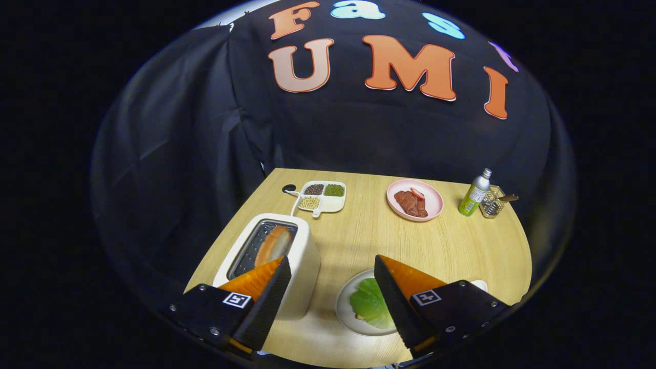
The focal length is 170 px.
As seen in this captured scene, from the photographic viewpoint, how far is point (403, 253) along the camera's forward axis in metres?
0.38

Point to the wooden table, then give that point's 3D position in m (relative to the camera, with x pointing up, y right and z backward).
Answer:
[461,246], at (-0.183, 0.374, -0.359)

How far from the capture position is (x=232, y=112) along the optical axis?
0.69m

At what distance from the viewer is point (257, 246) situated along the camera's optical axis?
0.803ft

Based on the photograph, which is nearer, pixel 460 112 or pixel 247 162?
pixel 460 112

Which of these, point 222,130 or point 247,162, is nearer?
point 222,130

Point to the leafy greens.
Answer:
(370,303)

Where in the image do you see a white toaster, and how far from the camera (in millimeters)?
(303, 256), 232 millimeters

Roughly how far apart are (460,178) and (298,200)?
76.0 centimetres

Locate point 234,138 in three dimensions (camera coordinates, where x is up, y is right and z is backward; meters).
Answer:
(0.331, -0.539, -0.763)

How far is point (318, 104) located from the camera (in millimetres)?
656

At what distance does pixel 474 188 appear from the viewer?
1.306ft

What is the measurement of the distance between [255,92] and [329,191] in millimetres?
727

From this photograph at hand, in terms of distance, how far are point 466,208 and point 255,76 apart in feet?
3.77

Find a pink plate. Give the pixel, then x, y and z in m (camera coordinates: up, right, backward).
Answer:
(414,199), at (-0.030, 0.259, -0.490)

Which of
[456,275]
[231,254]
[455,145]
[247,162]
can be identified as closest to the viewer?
[231,254]

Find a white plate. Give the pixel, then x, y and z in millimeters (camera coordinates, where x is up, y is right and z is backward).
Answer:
(344, 308), at (-266, 23, -255)

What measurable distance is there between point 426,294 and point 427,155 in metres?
0.74

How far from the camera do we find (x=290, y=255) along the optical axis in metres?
0.22

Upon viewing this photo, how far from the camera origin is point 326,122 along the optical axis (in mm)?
710

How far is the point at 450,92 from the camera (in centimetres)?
41.0

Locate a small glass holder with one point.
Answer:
[493, 201]

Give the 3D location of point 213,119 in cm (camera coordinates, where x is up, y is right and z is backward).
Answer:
(41.2, -59.8, -60.6)
